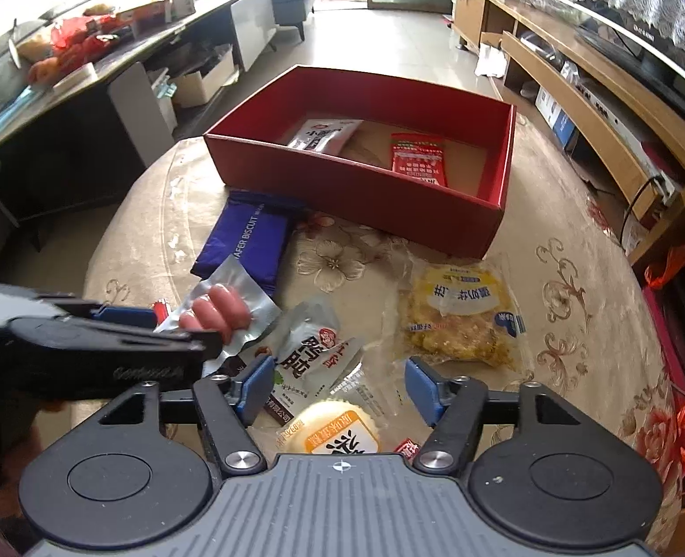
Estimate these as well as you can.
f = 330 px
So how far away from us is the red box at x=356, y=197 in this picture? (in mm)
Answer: 264
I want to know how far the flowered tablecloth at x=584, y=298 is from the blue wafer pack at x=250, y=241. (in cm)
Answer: 29.9
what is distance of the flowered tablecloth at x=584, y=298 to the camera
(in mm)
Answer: 238
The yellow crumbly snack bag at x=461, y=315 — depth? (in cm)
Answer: 21.2
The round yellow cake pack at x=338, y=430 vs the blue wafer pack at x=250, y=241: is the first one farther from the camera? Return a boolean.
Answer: False
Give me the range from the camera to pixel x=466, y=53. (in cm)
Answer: 125.9
